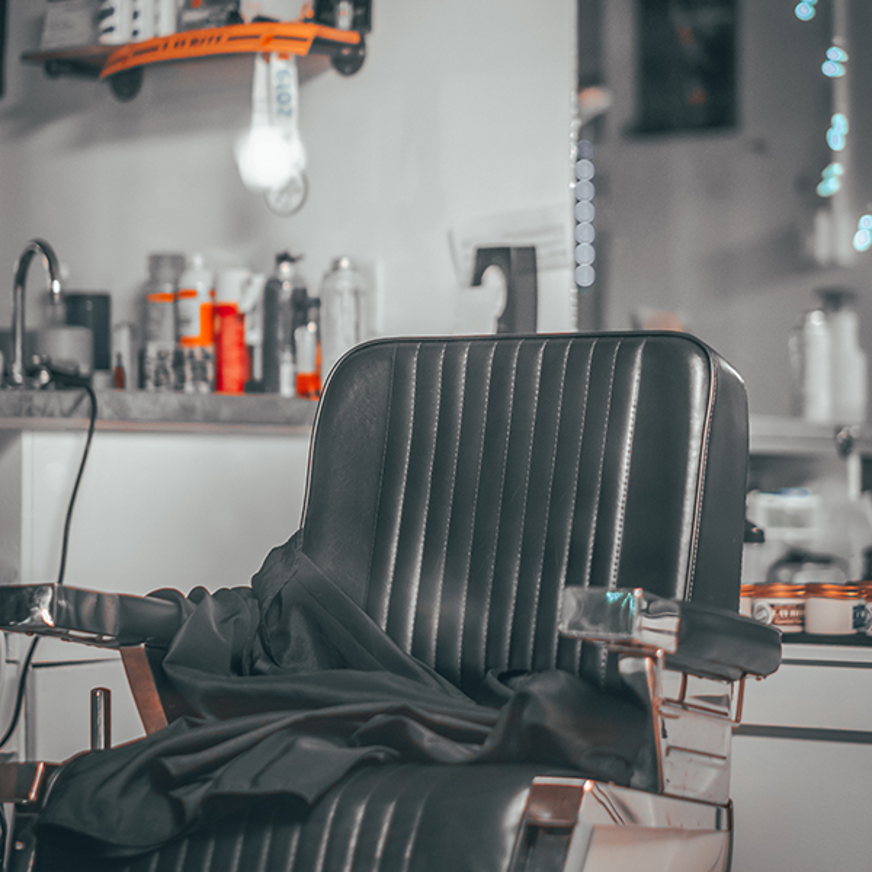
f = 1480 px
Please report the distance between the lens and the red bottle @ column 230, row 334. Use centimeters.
221.1 centimeters
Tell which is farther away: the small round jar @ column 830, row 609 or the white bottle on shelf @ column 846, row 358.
the white bottle on shelf
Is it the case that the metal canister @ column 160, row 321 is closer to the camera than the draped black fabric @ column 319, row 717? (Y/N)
N
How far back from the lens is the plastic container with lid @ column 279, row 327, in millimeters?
2214 millimeters
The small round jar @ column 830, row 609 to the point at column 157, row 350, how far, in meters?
1.045 meters
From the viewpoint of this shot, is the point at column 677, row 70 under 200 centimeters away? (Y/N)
N
